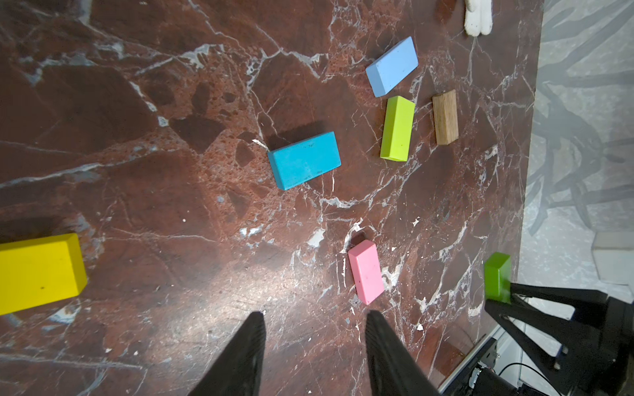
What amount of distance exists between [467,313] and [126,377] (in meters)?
0.507

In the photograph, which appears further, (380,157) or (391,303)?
(391,303)

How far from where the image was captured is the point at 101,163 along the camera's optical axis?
0.426 ft

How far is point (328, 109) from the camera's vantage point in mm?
207

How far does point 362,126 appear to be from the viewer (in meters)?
0.231

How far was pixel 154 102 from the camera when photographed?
0.139 metres

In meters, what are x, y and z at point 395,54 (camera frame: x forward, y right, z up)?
(0.222, 0.080, 0.133)

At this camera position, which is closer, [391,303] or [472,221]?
[391,303]

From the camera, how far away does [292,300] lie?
0.691 ft

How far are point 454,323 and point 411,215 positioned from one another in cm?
24.9

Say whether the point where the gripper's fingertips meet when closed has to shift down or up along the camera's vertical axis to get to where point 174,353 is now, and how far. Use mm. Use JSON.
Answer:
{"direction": "down", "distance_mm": 57}

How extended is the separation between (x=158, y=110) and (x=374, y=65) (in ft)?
0.605

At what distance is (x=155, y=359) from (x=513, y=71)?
0.619m

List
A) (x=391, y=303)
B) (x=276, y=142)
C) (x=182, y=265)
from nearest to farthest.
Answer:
(x=182, y=265)
(x=276, y=142)
(x=391, y=303)

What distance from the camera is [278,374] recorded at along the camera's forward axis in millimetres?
213

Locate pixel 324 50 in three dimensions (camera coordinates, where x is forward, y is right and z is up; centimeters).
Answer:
(19.6, 0.7, 12.1)

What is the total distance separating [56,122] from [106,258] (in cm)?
7.6

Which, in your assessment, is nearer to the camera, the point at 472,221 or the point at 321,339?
the point at 321,339

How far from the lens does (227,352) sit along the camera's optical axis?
0.235 ft

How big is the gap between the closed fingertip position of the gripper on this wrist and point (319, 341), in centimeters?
16.9

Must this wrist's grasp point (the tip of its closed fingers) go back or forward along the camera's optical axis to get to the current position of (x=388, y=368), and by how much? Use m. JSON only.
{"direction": "back", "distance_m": 0.028}

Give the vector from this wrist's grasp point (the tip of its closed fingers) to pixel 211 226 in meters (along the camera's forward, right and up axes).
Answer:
(0.070, -0.078, 0.030)

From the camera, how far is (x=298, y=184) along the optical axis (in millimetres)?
184

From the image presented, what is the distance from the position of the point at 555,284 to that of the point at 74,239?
0.888 metres

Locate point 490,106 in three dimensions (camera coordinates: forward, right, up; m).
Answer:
(0.370, 0.291, 0.141)

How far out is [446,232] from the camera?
34.6 cm

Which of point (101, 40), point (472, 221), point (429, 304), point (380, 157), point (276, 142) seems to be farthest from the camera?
point (472, 221)
